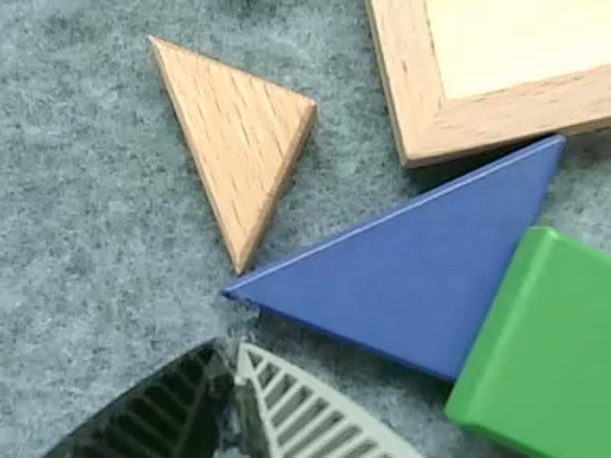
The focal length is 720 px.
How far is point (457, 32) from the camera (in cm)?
13.3
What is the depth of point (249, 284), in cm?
12.8
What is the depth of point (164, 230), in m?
0.140
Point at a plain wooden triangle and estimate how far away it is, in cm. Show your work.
Location: (238, 146)
Edge pixels: (191, 156), (316, 110)
Apparent span = sqrt((316 - 191)**2 + (156 - 110)**2) = 133 px
Physical span ~ 2.5 cm
Depth = focal length * physical span / apparent span = 720 * 2.5 / 133 = 13.5 cm
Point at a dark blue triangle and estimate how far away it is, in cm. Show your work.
Location: (424, 267)
Edge pixels: (391, 211), (462, 365)
Apparent span = sqrt((462 - 391)**2 + (365 - 211)**2) = 170 px
Physical span ~ 2.9 cm
Depth = focal length * physical span / apparent span = 720 * 2.9 / 170 = 12.3 cm
